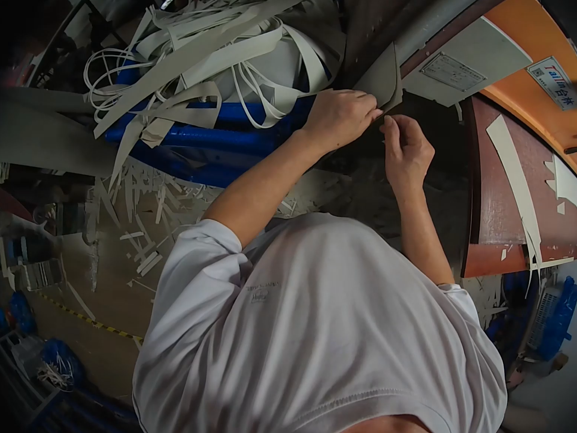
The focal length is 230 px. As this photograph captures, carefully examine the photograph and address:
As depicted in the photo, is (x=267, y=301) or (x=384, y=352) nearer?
(x=384, y=352)

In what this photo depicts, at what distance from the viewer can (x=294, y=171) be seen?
1.022 feet

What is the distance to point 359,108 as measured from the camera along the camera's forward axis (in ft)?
0.89

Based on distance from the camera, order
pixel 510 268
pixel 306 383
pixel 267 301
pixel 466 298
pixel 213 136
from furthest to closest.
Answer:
pixel 510 268 → pixel 213 136 → pixel 466 298 → pixel 267 301 → pixel 306 383

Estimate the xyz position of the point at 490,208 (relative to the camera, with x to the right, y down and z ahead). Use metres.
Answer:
(0.494, -0.028, 0.401)

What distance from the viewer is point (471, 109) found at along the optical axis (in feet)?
1.35

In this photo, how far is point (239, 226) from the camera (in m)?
0.30

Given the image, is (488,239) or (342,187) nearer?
(488,239)

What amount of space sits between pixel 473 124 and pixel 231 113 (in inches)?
23.35

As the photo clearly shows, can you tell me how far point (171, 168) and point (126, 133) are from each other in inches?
19.93

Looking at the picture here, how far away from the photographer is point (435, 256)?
1.043 ft

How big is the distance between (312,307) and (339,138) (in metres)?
0.22

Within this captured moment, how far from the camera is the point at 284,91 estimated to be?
0.40 m

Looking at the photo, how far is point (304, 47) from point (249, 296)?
0.41m

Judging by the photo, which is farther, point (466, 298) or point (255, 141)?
point (255, 141)

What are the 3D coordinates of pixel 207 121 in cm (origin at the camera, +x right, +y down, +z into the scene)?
(-16.6, -19.1, 41.0)

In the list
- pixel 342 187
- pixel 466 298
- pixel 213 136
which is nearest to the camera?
pixel 466 298

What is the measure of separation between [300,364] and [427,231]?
0.940 feet

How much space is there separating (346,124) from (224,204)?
0.20 metres

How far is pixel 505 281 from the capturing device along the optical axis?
136.0 cm

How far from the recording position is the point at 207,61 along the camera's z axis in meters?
0.29

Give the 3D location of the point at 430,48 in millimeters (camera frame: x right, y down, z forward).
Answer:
(220, -283, 245)

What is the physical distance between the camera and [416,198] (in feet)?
1.00
